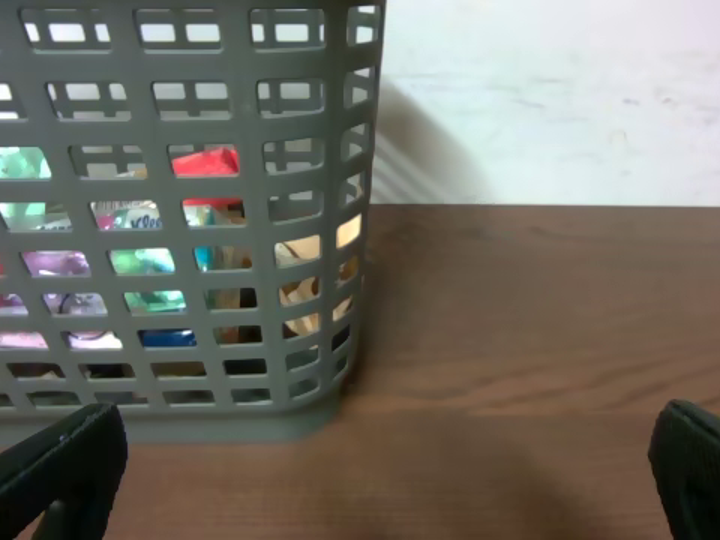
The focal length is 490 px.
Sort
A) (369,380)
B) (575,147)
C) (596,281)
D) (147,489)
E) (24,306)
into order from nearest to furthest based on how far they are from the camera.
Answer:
(24,306)
(147,489)
(369,380)
(596,281)
(575,147)

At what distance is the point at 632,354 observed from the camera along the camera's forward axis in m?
0.362

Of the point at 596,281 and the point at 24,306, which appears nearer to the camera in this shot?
the point at 24,306

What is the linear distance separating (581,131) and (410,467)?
1.516ft

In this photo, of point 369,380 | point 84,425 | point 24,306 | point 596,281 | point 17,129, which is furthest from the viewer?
point 596,281

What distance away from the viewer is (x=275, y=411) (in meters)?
0.282

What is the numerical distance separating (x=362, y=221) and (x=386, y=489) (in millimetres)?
152

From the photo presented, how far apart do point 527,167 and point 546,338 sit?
28.4cm

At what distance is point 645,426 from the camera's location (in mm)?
303

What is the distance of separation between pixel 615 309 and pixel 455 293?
0.463 feet

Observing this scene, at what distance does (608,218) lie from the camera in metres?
0.575

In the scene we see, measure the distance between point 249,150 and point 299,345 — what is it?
108mm

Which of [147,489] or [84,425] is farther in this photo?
[147,489]

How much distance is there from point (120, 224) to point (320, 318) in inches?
3.96

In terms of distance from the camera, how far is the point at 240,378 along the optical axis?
26.2 cm

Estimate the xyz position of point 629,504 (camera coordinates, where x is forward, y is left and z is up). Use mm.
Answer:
(257, -148, -129)

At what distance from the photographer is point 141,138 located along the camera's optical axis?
7.24 inches

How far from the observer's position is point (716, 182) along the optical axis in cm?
58.4

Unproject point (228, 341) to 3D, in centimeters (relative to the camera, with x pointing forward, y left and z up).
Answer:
(25.3, 6.6, -3.6)

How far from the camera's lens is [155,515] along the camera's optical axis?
26.8 cm

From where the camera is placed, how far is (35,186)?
195 millimetres

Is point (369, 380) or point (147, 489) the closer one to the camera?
point (147, 489)

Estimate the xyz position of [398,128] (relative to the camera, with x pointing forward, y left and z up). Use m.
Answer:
(0.579, -0.047, 0.169)
